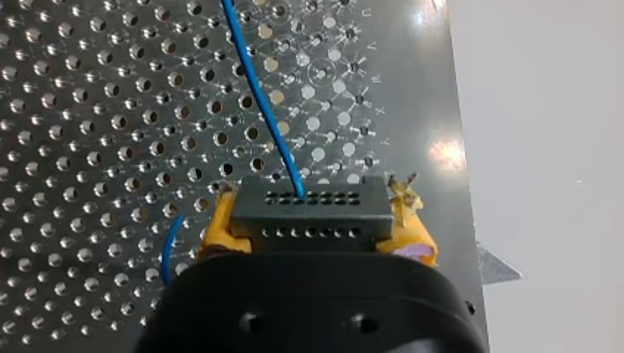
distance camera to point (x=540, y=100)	29 cm
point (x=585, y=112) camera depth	30 cm
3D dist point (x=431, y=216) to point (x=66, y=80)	25 cm
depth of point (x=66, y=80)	28 cm
